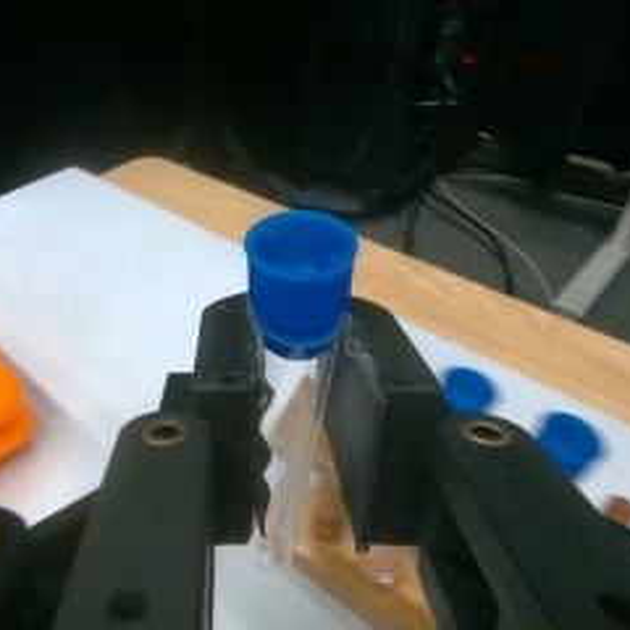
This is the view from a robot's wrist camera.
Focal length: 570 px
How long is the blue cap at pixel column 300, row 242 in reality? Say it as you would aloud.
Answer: Twenty millimetres
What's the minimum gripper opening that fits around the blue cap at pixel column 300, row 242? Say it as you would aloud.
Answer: Twelve millimetres
